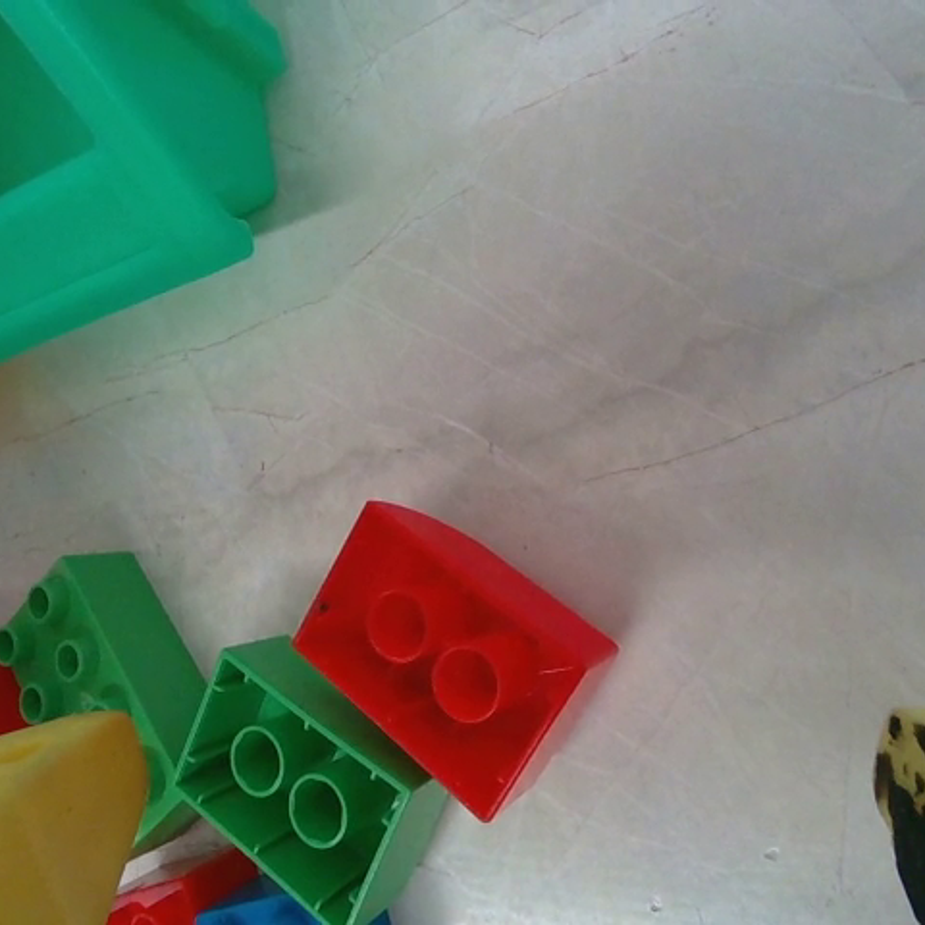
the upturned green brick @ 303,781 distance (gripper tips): 6.2 cm.
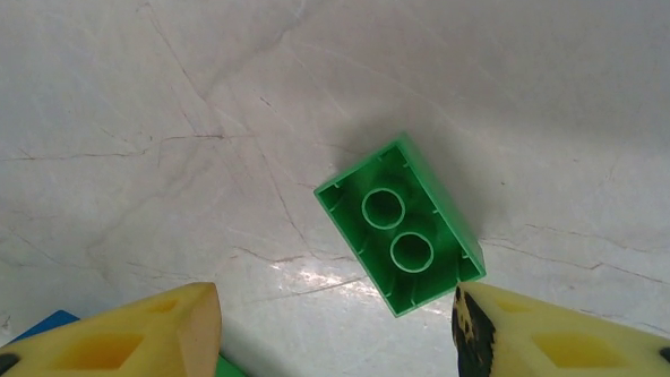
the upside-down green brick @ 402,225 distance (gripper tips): 5.1 cm.
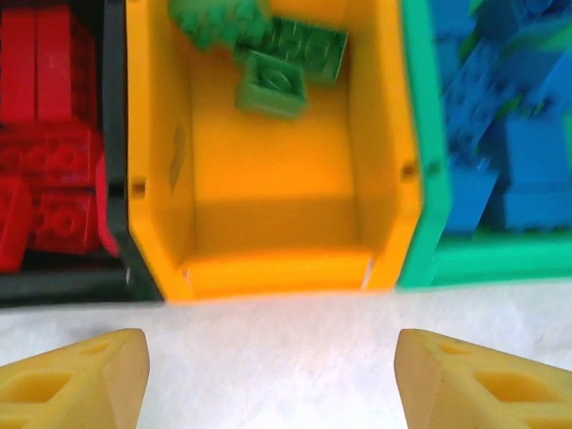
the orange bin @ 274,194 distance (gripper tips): 15.0 cm.
